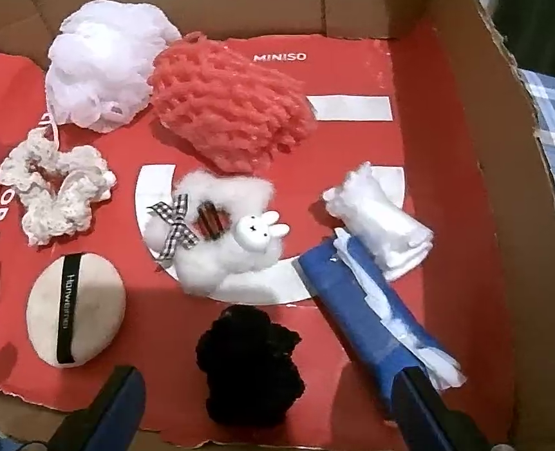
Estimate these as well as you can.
What's the z-distance of the surface at (492, 150) from the camera? (Unit: centimeters)

13.9 centimetres.

What's the z-distance of the surface at (282, 60) from the camera? (Unit: centimeters)

24.9 centimetres.

What's the z-distance of the surface at (38, 238) from the camera? (Unit: centimeters)

17.6 centimetres.

What's the z-distance of the surface at (295, 290) from the camera? (Unit: centimeters)

16.5 centimetres.

What's the z-distance of the surface at (144, 107) from the camera? (Unit: centimeters)

22.6 centimetres.

What's the z-distance of the surface at (474, 224) from the camera? (Unit: centimeters)

14.8 centimetres.

Estimate the distance between the camera and the surface at (152, 145). (Unit: centimeters)

21.8 centimetres.

